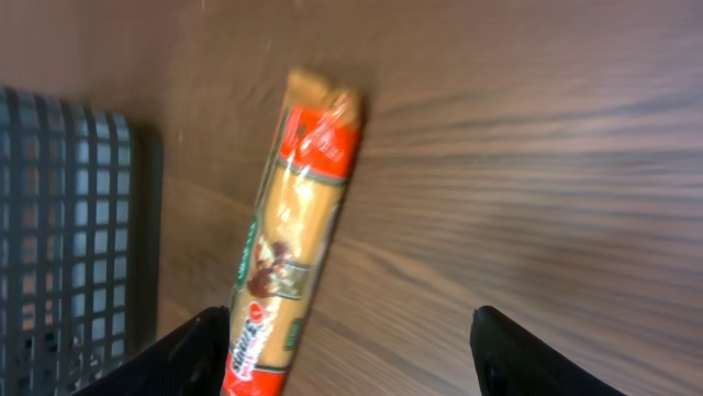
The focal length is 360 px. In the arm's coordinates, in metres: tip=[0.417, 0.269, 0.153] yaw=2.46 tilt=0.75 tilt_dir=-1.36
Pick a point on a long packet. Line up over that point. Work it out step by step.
Long packet: at (315, 139)
Where the gripper would land: (497, 256)
Error right in the picture ≈ -0.124 m
Error up in the picture ≈ 0.080 m
Picture right, in the arm's axes = (cos(yaw), sin(yaw)) = (cos(2.46), sin(2.46)) = (-0.777, 0.630)
Picture up, in the arm's axes = (-sin(yaw), cos(yaw)) = (-0.630, -0.777)
Move = error right × picture right + error up × picture up = -0.124 × (-0.777, 0.630) + 0.080 × (-0.630, -0.777) = (0.046, -0.140) m
Target = tip + move = (0.417, 0.269) + (0.046, -0.140) = (0.463, 0.129) m
Distance to move = √(0.046² + (-0.140)²) = 0.147 m
Lined up before moving (within 0.02 m)? 0.147 ≥ 0.02, so no
